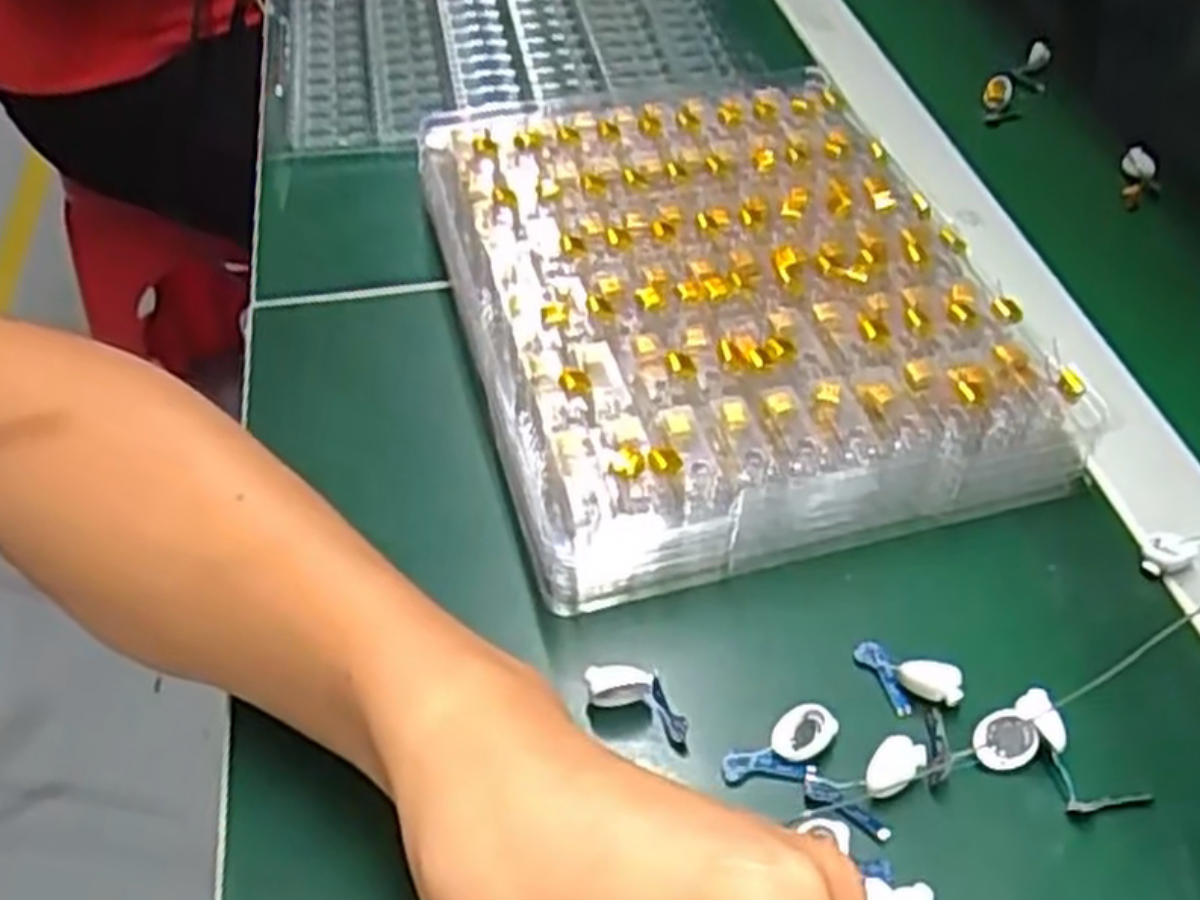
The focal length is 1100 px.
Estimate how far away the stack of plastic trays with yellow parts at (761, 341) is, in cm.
43.4
